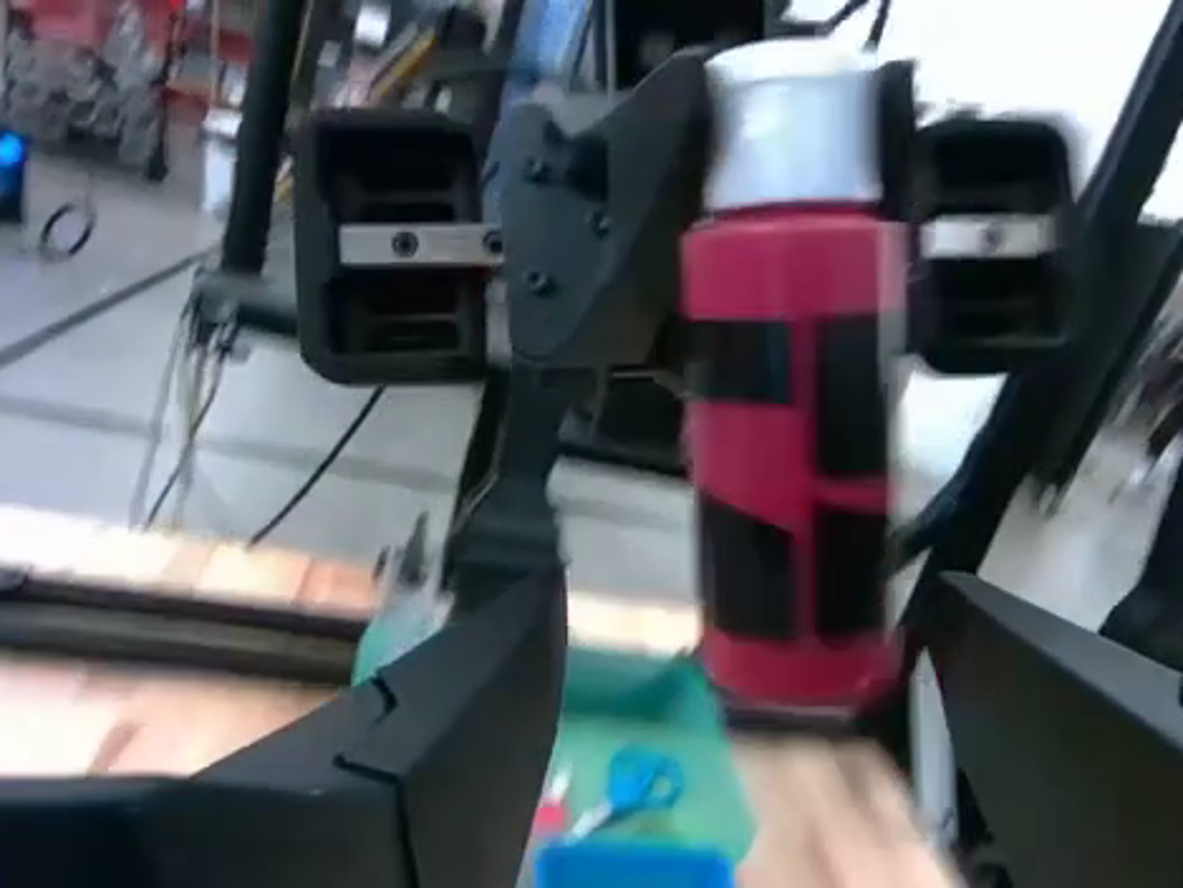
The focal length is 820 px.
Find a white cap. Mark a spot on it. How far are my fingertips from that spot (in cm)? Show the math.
Where the fingertips would meet: at (756, 605), depth ≈ 11.0 cm
White cap: at (793, 84), depth ≈ 11.5 cm
Forward = object depth − fingertip depth = 11.5 − 11.0 = 0.5 cm
Right of the fingertips ≈ 0.6 cm
Down from the fingertips ≈ -7.3 cm
Straight-line distance = √(forward² + right² + down²) = √(0.5² + 0.6² + (-7.3)²) = 7.3 cm
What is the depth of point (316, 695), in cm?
59.1
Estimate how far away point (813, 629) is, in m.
0.129
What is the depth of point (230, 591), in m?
0.650
